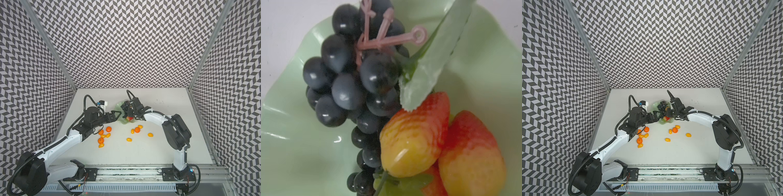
### Let me check the distance from the spot at pixel [268, 44] to the fruit bowl @ [286, 166]. A rough figure will do. Tell me briefly.
8 inches or so.

### Measure how far the spot at pixel [365, 116] and the spot at pixel [276, 165] are from each other. A rough figure will do. Answer in a sentence.
It comes to 4 inches.

### For this image, is the spot at pixel [484, 142] less than 1.7 inches away from the camera? Return a boolean.
false

### If you measured from the camera, would the spot at pixel [276, 165] or the spot at pixel [267, 66] be closer? Answer in a sentence.
The spot at pixel [276, 165] is nearer the lens.

### Given the spot at pixel [268, 44] and the fruit bowl @ [286, 166], return the one closer to the camera. Answer in a sentence.
The fruit bowl @ [286, 166] is nearer.

### How much distance separates the camera from the spot at pixel [278, 171]? A rough figure will do. Tell me briefly.
Around 6 inches.

### For this image, determine the depth of the spot at pixel [365, 116]. A rough figure will do. Tell me briefly.
Maybe 4 inches.

